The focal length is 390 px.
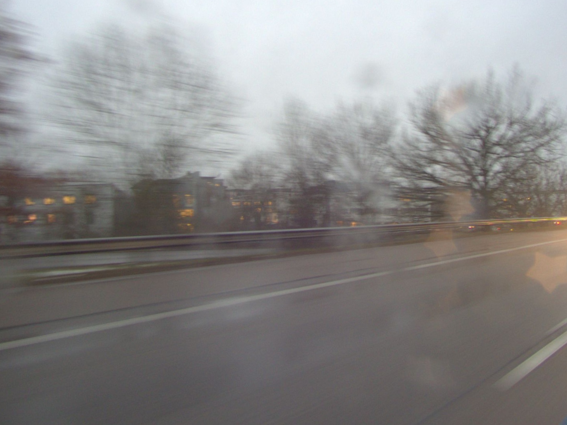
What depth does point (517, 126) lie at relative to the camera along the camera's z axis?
24.6 m

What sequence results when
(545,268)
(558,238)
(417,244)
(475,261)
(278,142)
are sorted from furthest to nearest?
(278,142) > (558,238) > (417,244) > (475,261) > (545,268)

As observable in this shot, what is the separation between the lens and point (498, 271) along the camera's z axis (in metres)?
8.55

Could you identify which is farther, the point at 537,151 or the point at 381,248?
the point at 537,151

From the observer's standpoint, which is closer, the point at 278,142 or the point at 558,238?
the point at 558,238

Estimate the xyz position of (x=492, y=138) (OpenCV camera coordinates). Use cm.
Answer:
(1635, -556, 3002)

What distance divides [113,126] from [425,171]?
2302 centimetres

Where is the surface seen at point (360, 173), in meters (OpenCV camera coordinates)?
(5.26, -2.56, 26.43)

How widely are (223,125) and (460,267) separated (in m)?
10.4

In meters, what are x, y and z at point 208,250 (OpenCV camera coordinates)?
(-5.72, 2.80, 29.62)

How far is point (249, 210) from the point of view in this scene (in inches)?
1701

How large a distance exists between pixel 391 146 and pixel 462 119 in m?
6.01

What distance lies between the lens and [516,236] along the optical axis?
17991 millimetres

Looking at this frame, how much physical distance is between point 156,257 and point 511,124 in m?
24.2

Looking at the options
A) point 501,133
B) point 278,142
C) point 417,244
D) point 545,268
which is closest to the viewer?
point 545,268

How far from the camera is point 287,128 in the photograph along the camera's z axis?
73.3 feet

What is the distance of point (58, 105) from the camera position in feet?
41.4

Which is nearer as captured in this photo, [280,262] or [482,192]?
[280,262]

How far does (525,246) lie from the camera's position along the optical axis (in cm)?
1416

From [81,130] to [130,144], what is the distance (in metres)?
1.62

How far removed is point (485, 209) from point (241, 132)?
21.5m

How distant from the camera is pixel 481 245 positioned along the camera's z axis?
14.3 meters

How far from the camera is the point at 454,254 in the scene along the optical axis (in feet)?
38.5
